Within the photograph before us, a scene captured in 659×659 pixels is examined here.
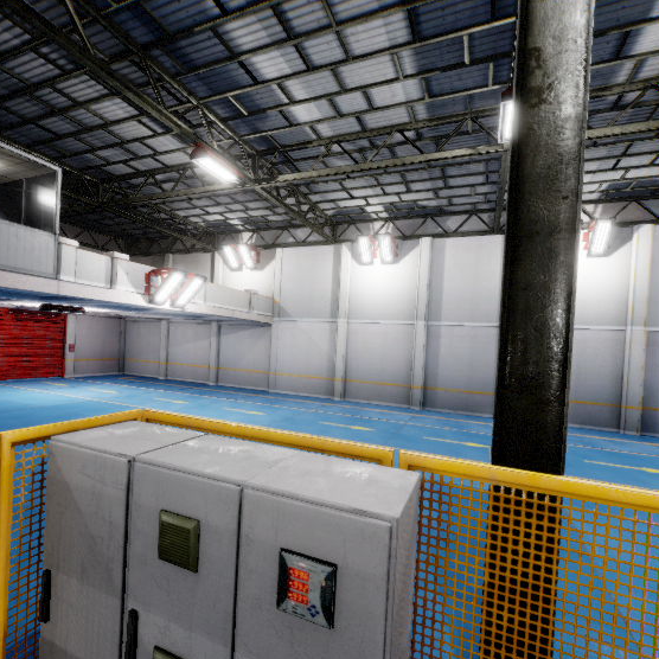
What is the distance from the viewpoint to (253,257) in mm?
21709

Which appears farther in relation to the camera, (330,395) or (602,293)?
(330,395)

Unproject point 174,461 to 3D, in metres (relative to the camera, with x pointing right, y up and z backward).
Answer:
(-0.79, -0.68, -1.87)

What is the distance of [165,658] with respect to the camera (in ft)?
5.64

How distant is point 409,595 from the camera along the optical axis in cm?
180

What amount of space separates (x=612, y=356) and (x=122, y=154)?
65.4ft

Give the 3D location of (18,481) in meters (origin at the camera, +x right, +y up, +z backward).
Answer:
(-5.74, -2.82, -6.58)

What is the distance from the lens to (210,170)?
11.1 meters

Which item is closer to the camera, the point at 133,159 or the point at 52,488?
the point at 52,488

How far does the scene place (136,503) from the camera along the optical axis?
6.10 ft

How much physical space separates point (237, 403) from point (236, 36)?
12.7m

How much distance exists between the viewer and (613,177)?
46.0 feet

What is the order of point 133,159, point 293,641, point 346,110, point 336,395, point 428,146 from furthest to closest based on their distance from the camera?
point 336,395, point 133,159, point 428,146, point 346,110, point 293,641

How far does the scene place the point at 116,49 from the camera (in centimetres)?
862

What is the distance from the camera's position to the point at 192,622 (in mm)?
1697

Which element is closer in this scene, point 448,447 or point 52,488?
point 52,488

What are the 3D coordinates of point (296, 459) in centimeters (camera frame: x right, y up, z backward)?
(-18, -72, -205)

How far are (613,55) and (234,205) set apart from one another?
562 inches

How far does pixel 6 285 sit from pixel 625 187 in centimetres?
2009

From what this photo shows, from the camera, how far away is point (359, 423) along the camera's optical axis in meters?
13.7

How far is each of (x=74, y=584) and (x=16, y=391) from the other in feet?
61.2

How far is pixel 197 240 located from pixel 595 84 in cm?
1995

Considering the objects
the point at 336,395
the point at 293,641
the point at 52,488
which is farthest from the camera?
the point at 336,395
